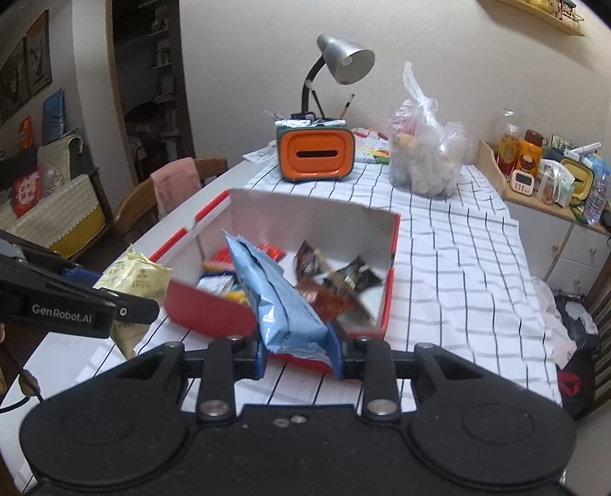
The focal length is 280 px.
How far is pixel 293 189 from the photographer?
2.182 feet

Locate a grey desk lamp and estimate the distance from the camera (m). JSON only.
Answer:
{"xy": [344, 59], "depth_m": 0.590}

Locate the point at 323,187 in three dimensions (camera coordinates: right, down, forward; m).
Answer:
(0.056, -0.175, 0.671)

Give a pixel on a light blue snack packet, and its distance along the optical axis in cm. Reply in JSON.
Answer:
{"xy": [278, 301], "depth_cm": 12.1}

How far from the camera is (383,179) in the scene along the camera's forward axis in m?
0.716

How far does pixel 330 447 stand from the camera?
1.80 inches

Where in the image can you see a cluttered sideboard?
(542, 171)

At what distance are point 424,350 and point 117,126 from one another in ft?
7.685

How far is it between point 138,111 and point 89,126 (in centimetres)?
184.6

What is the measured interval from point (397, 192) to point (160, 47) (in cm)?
324.8

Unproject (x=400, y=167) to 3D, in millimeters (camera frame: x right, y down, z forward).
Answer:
(247, -227, 643)

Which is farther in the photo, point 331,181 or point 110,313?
point 331,181

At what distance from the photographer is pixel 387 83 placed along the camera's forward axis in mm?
831

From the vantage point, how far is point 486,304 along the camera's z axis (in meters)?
0.355

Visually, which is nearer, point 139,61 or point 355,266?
point 355,266

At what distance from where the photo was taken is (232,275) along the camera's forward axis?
1.289ft

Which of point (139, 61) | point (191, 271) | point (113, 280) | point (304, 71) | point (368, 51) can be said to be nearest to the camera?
point (113, 280)

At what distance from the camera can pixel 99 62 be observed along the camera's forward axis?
123.6 cm

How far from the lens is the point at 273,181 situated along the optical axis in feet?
2.291

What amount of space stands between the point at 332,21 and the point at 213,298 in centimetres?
101.5
